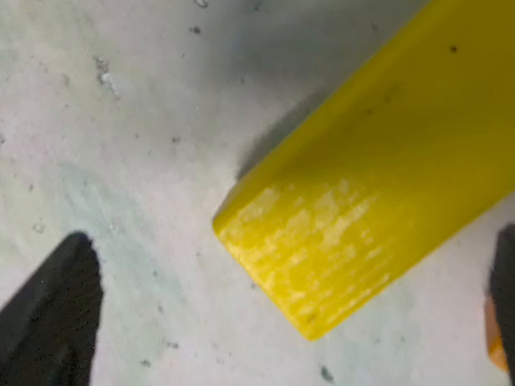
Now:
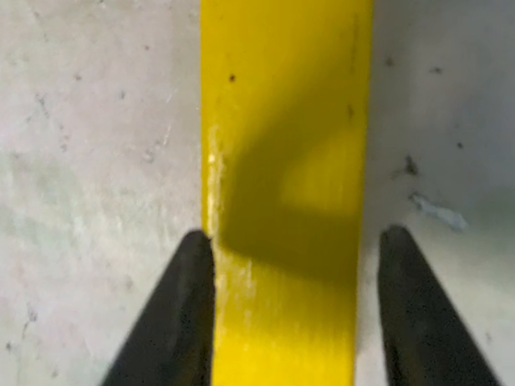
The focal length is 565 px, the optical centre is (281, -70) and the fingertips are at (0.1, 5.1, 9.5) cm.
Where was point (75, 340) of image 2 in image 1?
[39, 149]
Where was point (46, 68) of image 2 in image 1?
out of view
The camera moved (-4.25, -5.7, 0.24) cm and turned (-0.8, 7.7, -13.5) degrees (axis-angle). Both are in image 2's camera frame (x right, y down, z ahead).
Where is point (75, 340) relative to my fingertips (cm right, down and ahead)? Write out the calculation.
In image 1: (39, 149)
Lens distortion: small
With the camera's turn undone = (39, 149) rotated by (0.8, -7.7, 13.5) degrees = (-103, 80)
Disparity in y = 80 − 340 = -260 px
Pixels from centre = 80 − (-70) = 150 px
Depth = (focal length × move down − pixels from centre × move ahead) ÷ disparity = (565 × (-5.7) − 150 × 0.24) ÷ (-260) = (-3220.5 − 36) ÷ (-260) = -3256.5 ÷ (-260) = 12.5 cm
Right of the camera ≈ -4.6 cm
Down from the camera ≈ 8.5 cm
Offset = (right, down, depth) − fingertips = (-4.6, 8.5, 12.5) − (0.1, 5.1, 9.5) = (-4.7, 3.4, 3.0) cm
Between the fingers? no
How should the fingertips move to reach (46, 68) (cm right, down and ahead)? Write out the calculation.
In image 1: out of view, so can't triangulate
Depth ≈ 12.5 cm
Right of the camera ≈ -5.2 cm
Down from the camera ≈ 2.9 cm
Offset = (right, down, depth) − fingertips = (-5.2, 2.9, 12.5) − (0.1, 5.1, 9.5) = (-5.3, -2.2, 3.0) cm
Between the fingers? no
